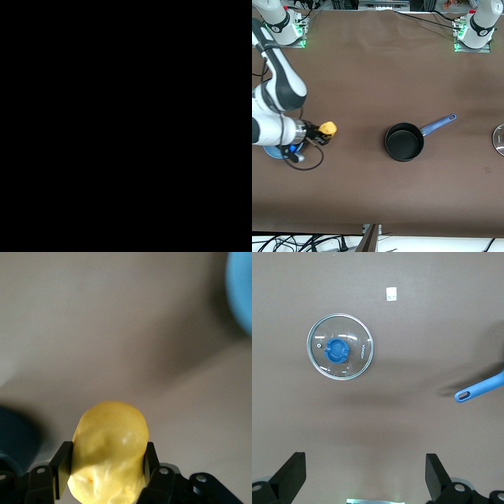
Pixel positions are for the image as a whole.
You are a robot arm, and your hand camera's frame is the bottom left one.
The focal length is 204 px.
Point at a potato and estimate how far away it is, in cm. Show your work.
Pixel: (108, 449)
Endpoints: (73, 450), (143, 456)
Span in pixels = sqrt((143 - 73)**2 + (456 - 450)**2) = 70 px
Real span ~ 4.9 cm
Distance = focal length * real span / span in pixels = 204 * 4.9 / 70 = 14.3 cm
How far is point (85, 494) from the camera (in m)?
0.135
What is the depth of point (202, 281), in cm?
23.7
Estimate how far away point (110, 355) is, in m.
0.298
